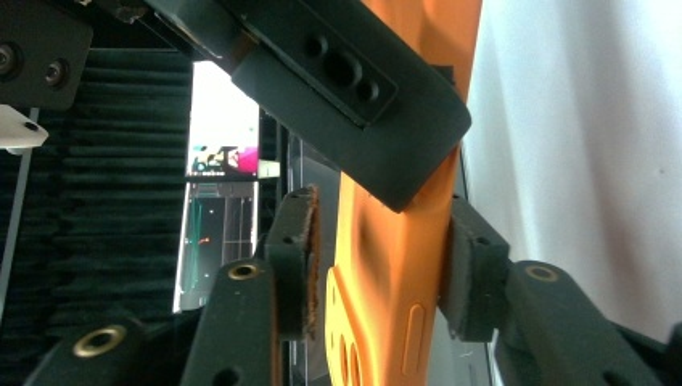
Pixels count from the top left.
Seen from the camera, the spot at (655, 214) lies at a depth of 10.8 centimetres.
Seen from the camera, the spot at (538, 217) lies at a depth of 15.6 centimetres.
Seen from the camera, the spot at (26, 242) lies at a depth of 178.2 centimetres.
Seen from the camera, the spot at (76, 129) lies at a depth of 193.7 centimetres.
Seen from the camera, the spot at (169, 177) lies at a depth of 192.2 centimetres.
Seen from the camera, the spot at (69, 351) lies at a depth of 6.3 centimetres.
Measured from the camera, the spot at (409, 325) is 6.6 centimetres away.
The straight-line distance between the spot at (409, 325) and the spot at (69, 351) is 6.3 centimetres.
